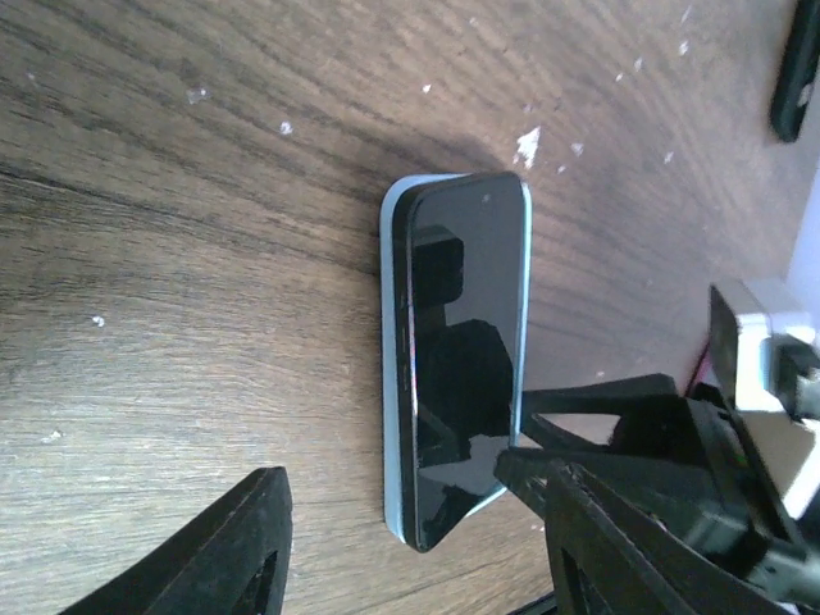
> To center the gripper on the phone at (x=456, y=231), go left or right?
Right
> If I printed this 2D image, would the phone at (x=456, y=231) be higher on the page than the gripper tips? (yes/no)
Yes
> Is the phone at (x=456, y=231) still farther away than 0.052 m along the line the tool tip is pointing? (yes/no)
Yes
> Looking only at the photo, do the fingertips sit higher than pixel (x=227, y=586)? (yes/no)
Yes
